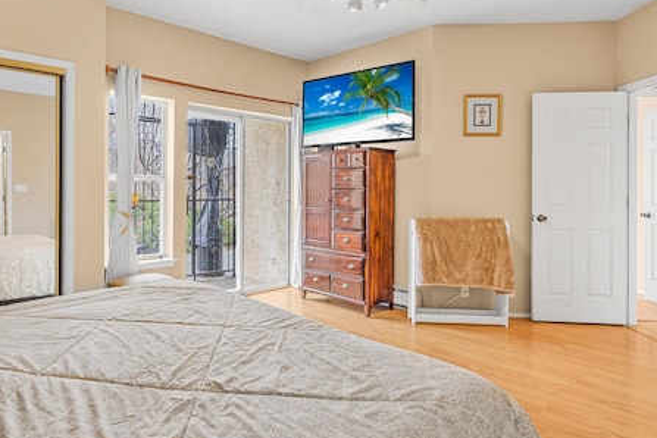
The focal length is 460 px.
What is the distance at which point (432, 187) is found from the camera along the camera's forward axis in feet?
14.5

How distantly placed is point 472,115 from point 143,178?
3091 millimetres

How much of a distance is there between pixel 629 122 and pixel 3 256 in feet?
16.5

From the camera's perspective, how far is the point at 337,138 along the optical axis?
4.92 meters

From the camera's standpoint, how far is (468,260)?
4117mm

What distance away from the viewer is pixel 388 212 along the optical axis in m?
4.65

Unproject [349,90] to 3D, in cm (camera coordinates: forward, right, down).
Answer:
(480, 21, -137)

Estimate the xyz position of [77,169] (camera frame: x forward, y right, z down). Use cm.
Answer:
(315, -184, -36)

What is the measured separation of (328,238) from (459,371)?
3422 mm

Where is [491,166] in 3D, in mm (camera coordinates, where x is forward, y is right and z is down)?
(4400, 1495, -496)

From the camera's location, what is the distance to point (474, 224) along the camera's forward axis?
4.18 m

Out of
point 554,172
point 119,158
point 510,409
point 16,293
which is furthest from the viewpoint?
point 554,172

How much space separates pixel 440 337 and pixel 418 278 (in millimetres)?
545

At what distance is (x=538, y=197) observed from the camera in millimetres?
4302

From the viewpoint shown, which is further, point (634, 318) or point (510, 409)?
point (634, 318)

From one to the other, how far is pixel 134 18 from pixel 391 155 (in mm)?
2711

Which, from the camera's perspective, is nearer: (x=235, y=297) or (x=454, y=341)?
(x=235, y=297)

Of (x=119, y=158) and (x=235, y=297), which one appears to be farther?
(x=119, y=158)

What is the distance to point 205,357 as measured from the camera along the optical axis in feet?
4.09

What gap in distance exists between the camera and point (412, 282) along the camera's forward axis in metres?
4.24

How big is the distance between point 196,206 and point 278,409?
3.81 m

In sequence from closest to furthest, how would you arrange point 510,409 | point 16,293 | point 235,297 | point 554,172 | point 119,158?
point 510,409, point 235,297, point 16,293, point 119,158, point 554,172

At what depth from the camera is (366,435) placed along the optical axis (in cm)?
93
